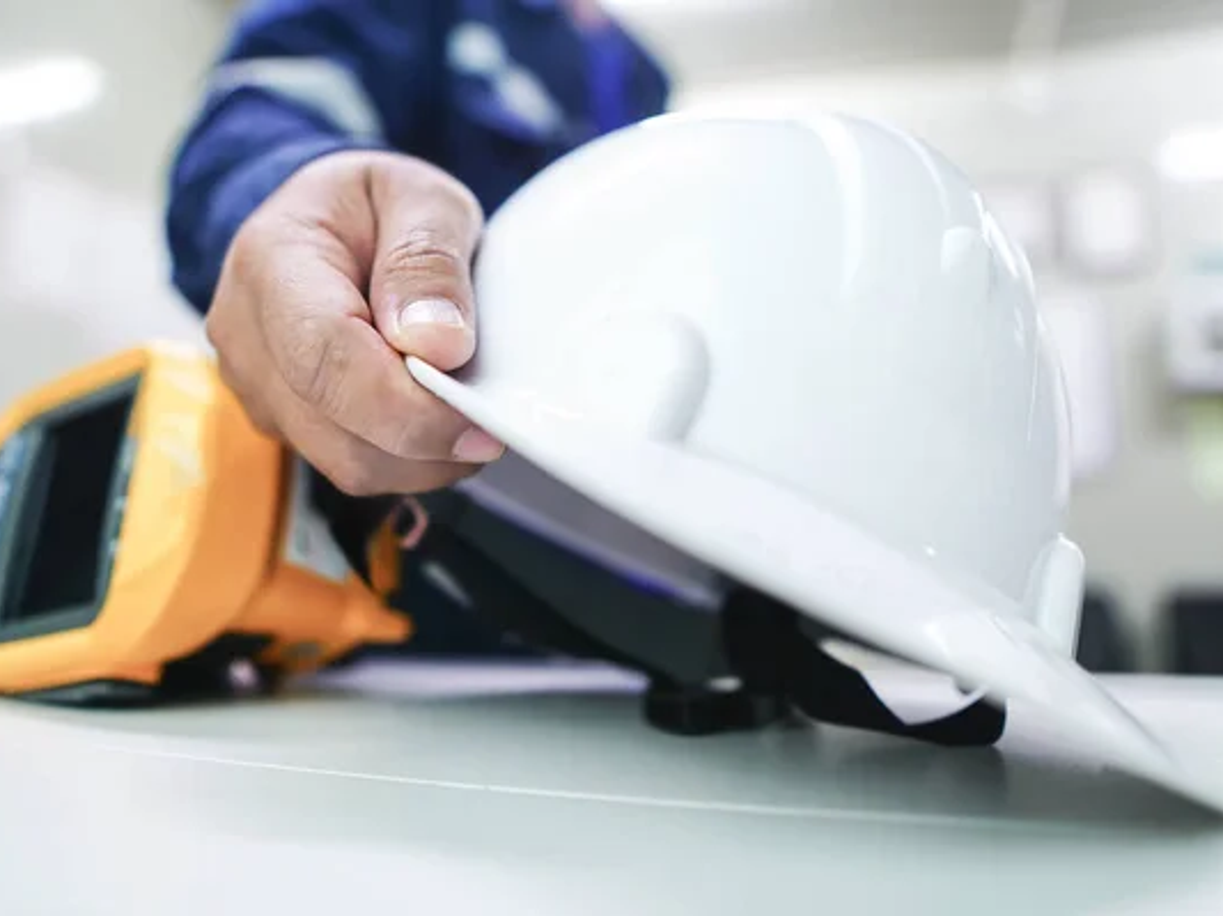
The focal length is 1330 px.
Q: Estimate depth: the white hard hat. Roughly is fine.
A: About 40 centimetres
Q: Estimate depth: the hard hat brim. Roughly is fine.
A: About 35 centimetres
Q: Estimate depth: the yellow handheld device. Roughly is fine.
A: About 50 centimetres
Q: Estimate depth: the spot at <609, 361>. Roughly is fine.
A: About 40 centimetres
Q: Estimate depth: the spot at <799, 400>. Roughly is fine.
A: About 39 centimetres
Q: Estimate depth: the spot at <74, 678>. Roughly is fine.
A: About 51 centimetres
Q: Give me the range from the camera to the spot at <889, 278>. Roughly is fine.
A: About 41 centimetres
